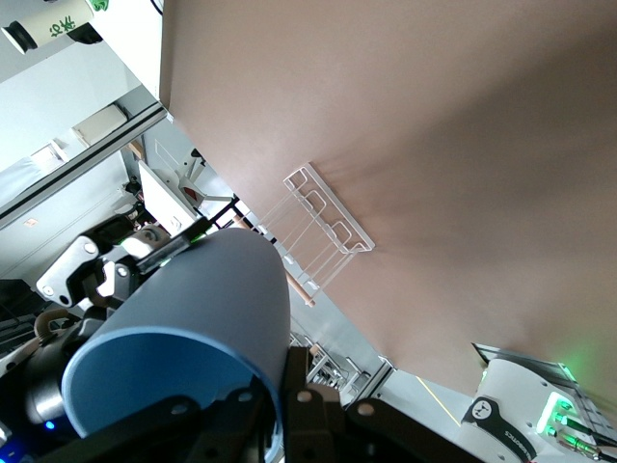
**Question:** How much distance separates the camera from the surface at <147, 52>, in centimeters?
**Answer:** Approximately 95.2 centimeters

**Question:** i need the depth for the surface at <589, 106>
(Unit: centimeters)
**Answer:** Approximately 32.9 centimeters

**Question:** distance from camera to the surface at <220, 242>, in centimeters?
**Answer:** Approximately 17.8 centimeters

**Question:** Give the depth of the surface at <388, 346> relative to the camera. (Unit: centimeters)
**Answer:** Approximately 122.7 centimeters

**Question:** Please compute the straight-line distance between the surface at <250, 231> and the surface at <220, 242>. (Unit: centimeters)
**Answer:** Approximately 2.6 centimeters

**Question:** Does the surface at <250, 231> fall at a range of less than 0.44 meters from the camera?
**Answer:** Yes

